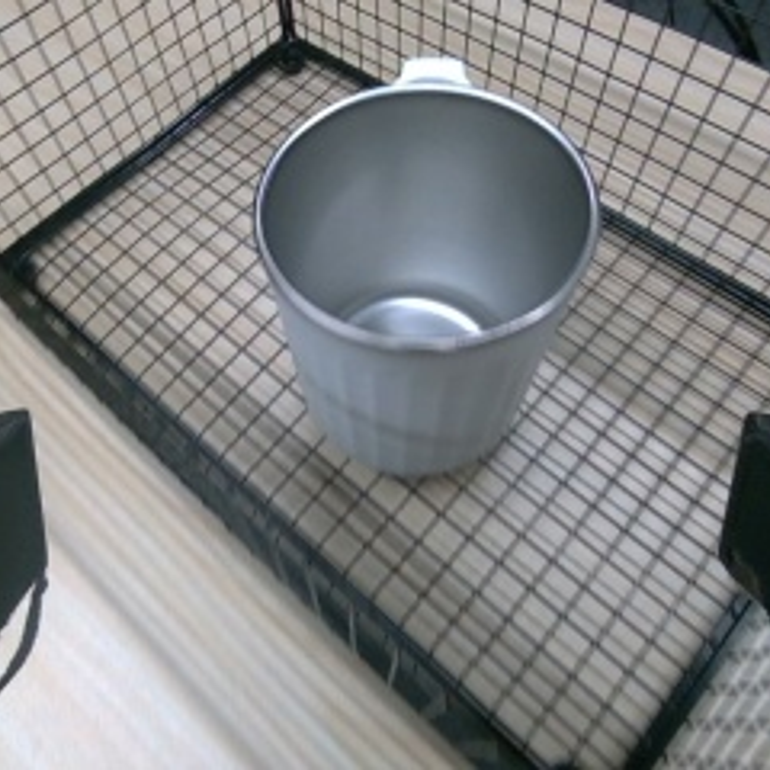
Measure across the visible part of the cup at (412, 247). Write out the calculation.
True span: about 11.5 cm
Edges: (321, 425), (492, 94)
Span in pixels = sqrt((492 - 321)^2 + (425 - 94)^2) = 373 px
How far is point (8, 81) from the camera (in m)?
0.385
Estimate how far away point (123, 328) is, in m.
0.302
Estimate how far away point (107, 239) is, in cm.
32.6
